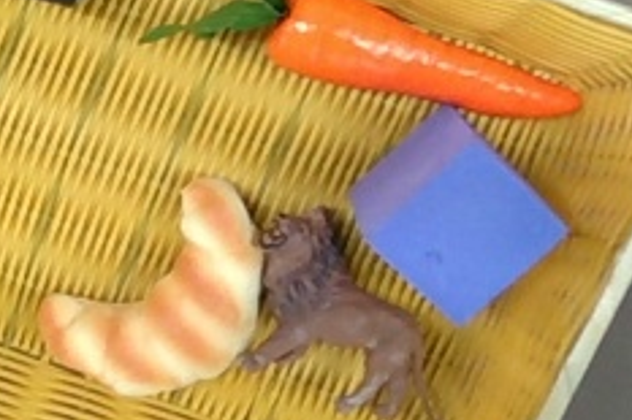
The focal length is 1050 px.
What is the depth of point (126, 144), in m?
0.491
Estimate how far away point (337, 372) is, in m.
0.507
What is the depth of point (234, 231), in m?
0.470
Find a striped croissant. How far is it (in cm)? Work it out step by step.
Position in the image: (174, 340)
Edges: (86, 372), (256, 238)
Span in pixels = sqrt((256 - 86)^2 + (372 - 238)^2) = 216 px
Physical span: about 10.2 cm
Depth = focal length * physical span / span in pixels = 1050 * 10.2 / 216 = 49.6 cm
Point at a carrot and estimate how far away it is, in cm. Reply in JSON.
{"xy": [329, 36], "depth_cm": 43.9}
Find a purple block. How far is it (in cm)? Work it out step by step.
Position in the image: (446, 207)
Edges: (390, 155), (515, 280)
Span in pixels = sqrt((515 - 390)^2 + (280 - 155)^2) = 177 px
Physical span: about 7.5 cm
Depth = focal length * physical span / span in pixels = 1050 * 7.5 / 177 = 44.5 cm
